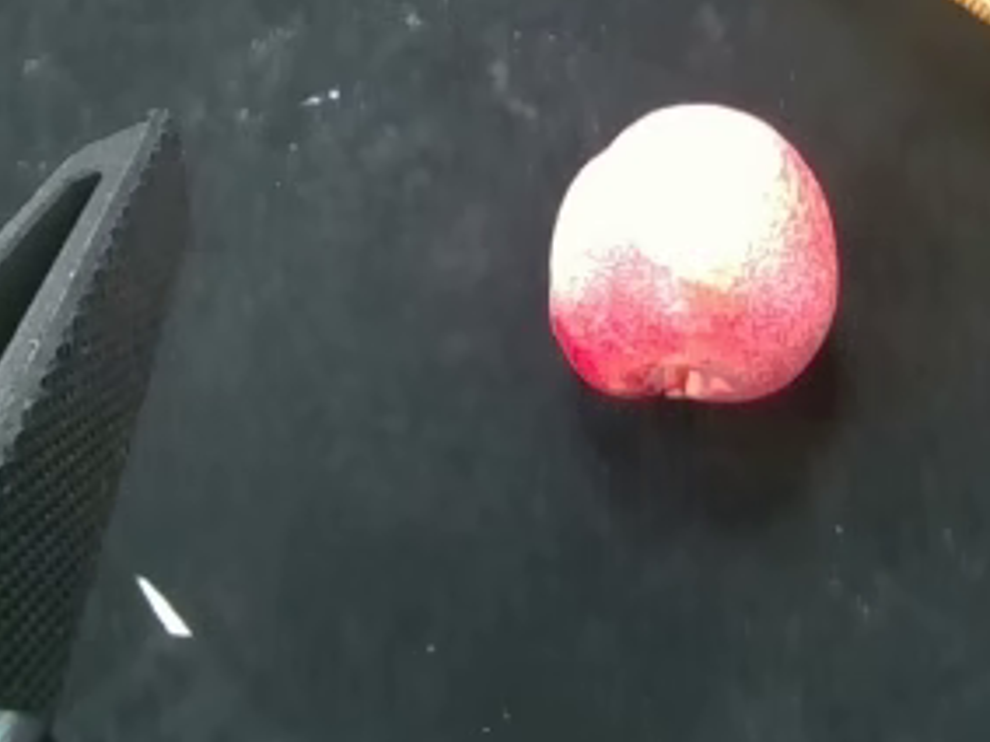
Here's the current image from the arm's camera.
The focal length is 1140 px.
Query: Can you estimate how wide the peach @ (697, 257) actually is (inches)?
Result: Best guess: 2.6 inches.
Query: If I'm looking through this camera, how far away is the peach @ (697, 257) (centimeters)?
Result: Roughly 24.5 centimeters from the viewpoint.
